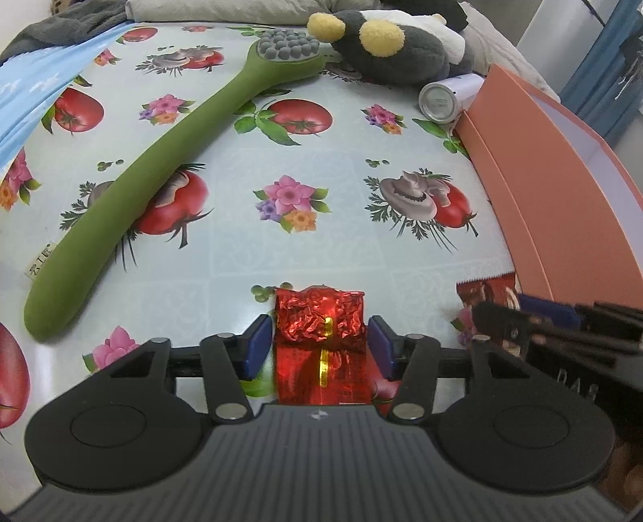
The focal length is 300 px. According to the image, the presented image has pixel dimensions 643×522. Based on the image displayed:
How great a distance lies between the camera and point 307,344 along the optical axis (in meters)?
0.16

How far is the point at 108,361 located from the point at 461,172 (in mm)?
379

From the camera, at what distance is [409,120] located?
0.35 m

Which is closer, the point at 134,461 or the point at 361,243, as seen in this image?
the point at 134,461

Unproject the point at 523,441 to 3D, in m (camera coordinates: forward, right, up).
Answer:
(0.041, 0.041, -0.038)

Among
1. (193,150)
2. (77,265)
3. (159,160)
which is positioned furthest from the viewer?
(193,150)

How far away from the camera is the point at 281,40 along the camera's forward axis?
0.30 meters

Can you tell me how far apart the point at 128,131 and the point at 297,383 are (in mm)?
273

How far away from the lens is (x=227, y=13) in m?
0.41

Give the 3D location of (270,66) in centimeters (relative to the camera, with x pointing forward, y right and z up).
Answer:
(29.2, -5.7, 21.1)

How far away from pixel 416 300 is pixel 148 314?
18.2cm

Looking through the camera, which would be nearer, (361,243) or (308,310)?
(308,310)

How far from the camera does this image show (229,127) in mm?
266

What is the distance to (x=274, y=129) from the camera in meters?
0.28

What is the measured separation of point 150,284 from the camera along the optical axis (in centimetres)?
17.0

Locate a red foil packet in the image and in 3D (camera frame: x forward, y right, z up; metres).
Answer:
(320, 345), at (0.159, 0.000, -0.050)

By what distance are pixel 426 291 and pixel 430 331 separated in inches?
1.28

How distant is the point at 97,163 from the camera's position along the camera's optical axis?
20.5cm
